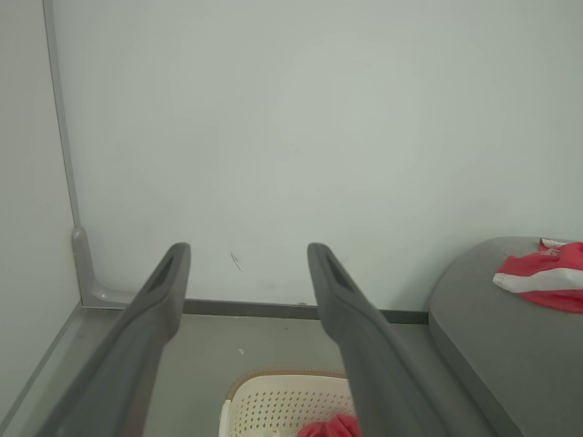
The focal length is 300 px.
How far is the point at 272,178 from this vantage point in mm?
623

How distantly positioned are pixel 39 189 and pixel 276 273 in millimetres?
524

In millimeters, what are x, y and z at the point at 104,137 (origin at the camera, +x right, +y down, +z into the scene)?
(-352, -155, 522)

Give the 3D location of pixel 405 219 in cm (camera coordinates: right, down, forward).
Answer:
(26.6, 0.3, 72.5)

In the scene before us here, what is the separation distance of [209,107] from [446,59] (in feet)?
1.418

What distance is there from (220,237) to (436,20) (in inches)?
22.40

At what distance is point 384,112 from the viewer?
1.952 feet

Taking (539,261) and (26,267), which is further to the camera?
(539,261)

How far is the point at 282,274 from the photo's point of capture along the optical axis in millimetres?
745

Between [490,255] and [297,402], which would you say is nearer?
[297,402]

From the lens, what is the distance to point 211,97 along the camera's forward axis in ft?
1.746

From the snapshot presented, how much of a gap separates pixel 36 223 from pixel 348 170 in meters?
0.596

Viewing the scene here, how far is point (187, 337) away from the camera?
0.680m

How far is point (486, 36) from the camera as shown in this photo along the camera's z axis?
0.546 m

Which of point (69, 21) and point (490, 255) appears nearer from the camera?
point (69, 21)

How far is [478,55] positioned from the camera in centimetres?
56.1

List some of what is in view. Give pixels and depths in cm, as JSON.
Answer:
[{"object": "grey seat", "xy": [510, 351], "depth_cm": 57.4}, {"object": "cream basket", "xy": [266, 401], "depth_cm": 49.9}]

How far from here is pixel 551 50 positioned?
0.577 meters
